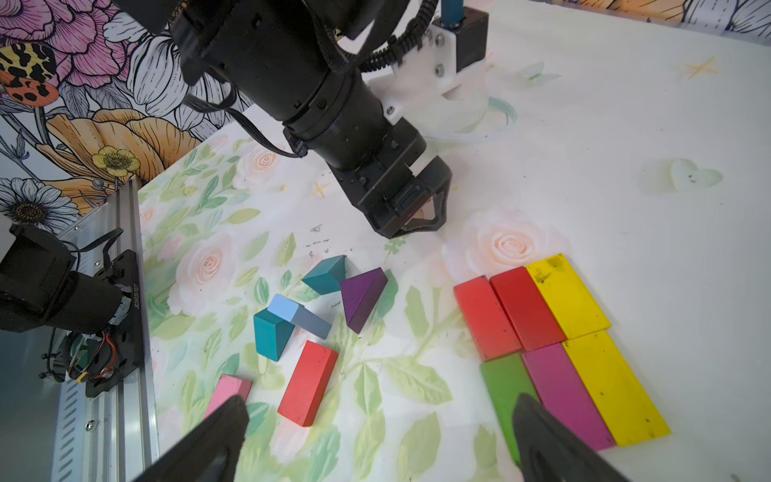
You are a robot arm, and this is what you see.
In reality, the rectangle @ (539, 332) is 0.030 metres wide.
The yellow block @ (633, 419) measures 0.030 metres across.
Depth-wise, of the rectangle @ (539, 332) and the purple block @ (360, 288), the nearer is the rectangle.
